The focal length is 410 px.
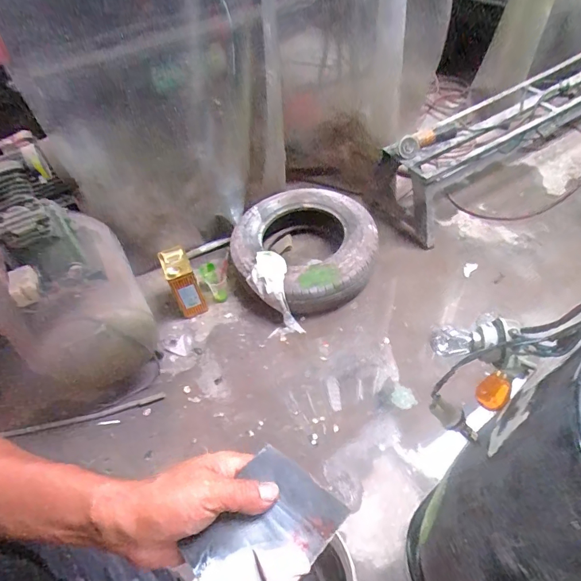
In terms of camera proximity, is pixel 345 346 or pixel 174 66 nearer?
pixel 345 346

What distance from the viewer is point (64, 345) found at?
3.822ft

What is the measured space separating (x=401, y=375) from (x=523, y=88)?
1694mm

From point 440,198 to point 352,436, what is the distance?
134.2 cm

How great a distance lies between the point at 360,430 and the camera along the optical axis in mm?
1376

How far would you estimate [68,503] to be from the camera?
0.312 metres

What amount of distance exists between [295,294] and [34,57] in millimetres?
1059

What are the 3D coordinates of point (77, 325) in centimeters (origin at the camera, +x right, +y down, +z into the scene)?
(-61.5, 10.0, 116.9)

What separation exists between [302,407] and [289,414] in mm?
54

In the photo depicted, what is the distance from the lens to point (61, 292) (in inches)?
45.01

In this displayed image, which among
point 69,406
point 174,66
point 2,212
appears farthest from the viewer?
point 174,66

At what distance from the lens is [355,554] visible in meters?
1.139

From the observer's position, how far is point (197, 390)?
1474 millimetres

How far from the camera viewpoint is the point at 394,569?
43.25 inches

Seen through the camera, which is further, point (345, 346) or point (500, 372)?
point (345, 346)

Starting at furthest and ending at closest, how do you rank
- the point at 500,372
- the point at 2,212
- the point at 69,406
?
1. the point at 69,406
2. the point at 2,212
3. the point at 500,372

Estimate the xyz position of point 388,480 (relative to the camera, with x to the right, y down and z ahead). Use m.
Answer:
(0.308, 0.594, 1.266)

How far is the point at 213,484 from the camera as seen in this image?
1.020 ft

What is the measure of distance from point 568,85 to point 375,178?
116.7 cm

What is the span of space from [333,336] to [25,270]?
1.020 metres

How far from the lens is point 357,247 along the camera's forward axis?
1.615 m

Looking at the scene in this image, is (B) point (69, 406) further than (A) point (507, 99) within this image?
No

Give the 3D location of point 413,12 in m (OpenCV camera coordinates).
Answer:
(0.509, -1.149, 1.675)
